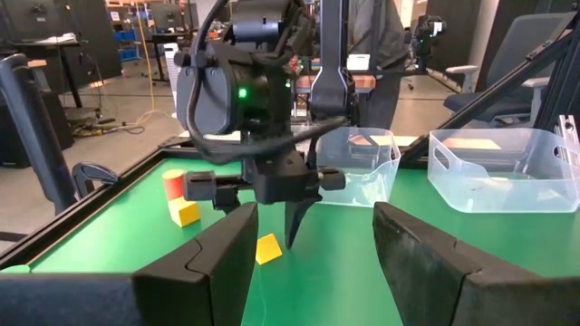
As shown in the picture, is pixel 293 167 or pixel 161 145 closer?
pixel 293 167

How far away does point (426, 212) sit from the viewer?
0.42 meters

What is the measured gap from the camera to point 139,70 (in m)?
5.18

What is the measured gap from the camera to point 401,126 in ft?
9.96

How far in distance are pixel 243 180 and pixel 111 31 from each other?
15.853ft

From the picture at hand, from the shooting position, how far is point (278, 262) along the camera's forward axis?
1.129 feet

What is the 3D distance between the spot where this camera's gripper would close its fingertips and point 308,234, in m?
0.29

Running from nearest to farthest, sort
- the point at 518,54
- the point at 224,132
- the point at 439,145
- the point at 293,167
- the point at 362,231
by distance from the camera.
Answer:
1. the point at 224,132
2. the point at 293,167
3. the point at 362,231
4. the point at 439,145
5. the point at 518,54

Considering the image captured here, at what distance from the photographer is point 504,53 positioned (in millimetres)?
2072

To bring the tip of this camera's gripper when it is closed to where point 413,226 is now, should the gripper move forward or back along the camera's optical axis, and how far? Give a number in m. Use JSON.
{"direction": "back", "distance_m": 0.026}

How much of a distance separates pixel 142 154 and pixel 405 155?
2.77 meters

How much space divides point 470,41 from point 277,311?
4257 mm

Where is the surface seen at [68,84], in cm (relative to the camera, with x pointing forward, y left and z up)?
(358.9, 276.3, 99.9)

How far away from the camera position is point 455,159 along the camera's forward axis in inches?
15.75

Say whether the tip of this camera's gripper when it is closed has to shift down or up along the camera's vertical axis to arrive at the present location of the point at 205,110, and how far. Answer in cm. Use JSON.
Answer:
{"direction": "up", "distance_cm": 6.2}

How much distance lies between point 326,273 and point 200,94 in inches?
8.97

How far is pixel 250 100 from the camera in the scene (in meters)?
0.25

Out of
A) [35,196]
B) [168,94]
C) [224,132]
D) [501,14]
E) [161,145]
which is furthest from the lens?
[168,94]

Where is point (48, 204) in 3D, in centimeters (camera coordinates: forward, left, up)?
(206.9, 173.5, -27.6)

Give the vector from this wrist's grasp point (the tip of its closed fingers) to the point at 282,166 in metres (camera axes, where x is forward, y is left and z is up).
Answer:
(0.162, 0.019, 0.018)

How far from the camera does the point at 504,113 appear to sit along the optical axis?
2030 mm

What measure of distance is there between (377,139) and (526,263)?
0.868 feet

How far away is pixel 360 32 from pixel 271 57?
1.45m

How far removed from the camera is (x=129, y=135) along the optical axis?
3268 millimetres

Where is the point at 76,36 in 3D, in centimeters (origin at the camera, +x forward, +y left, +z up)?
(348.5, 258.5, 154.7)

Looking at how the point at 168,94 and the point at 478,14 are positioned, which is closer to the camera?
the point at 478,14

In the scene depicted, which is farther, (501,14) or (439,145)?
(501,14)
